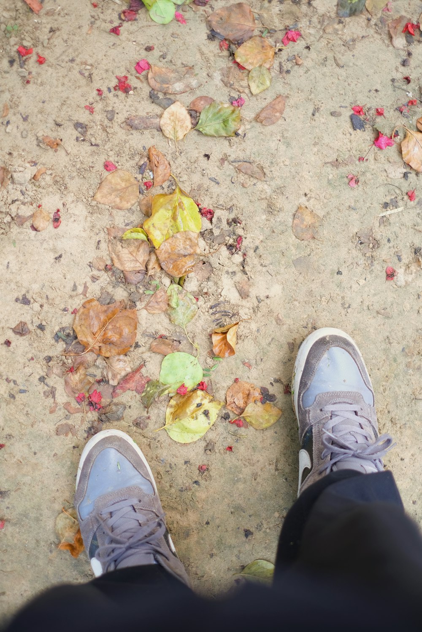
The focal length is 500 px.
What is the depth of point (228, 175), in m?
0.690
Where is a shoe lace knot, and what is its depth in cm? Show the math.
Pixel: (352, 437)
Edge pixels: (320, 411), (381, 458)
Size in the image = √((381 − 320)² + (458 − 411)²) = 77 px
Actual size ≈ 10.3 cm
Distance from the camera = focal length × actual size / size in the image = 500 × 10.3 / 77 = 66.9 cm
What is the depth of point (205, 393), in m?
0.670
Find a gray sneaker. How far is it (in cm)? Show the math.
Pixel: (334, 408)
Edge pixels: (324, 327), (342, 469)
Size in the image = √((342 − 324)² + (469 − 327)²) = 143 px
Actual size ≈ 19.5 cm
Distance from the camera = focal length × actual size / size in the image = 500 × 19.5 / 143 = 68.2 cm
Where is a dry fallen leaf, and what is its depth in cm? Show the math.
Pixel: (106, 327)
Edge pixels: (74, 320), (135, 335)
Size in the image = √((135 − 74)² + (335 − 320)²) = 63 px
Actual size ≈ 8.3 cm
Distance from the camera = focal length × actual size / size in the image = 500 × 8.3 / 63 = 65.9 cm
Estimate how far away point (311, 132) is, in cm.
70.0
